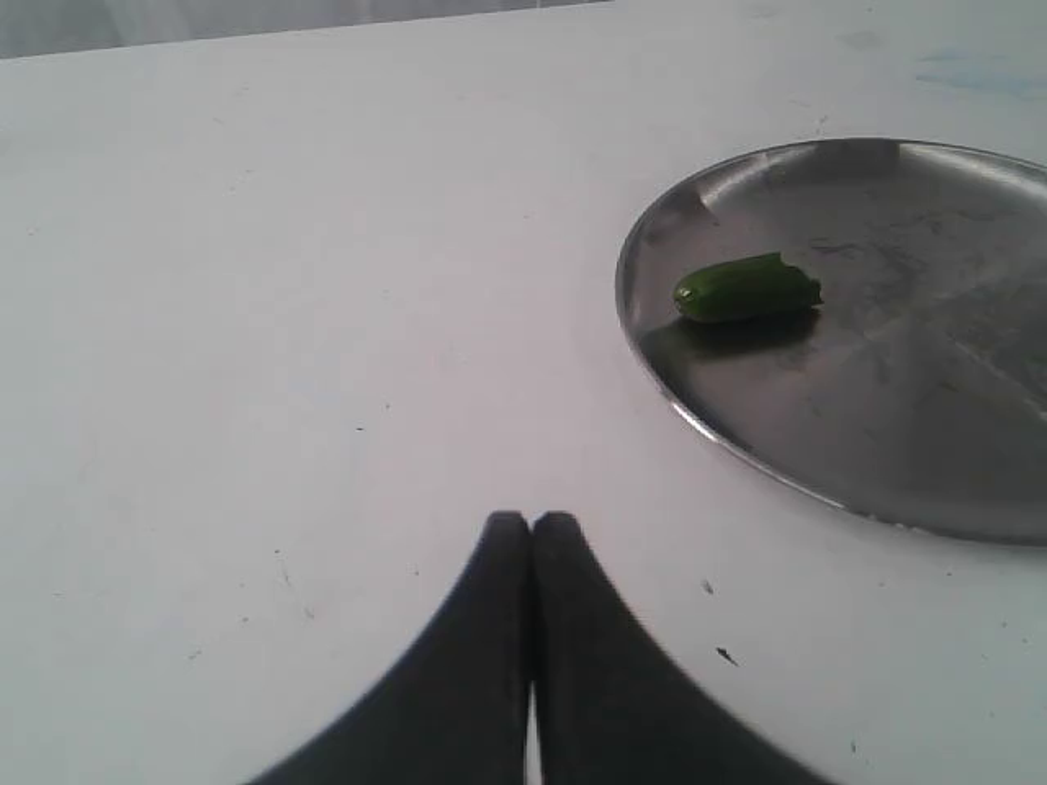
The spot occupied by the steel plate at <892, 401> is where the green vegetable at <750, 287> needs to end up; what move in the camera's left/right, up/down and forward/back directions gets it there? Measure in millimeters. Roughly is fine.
right 46, down 47 and back 30
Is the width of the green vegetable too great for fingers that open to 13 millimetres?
yes
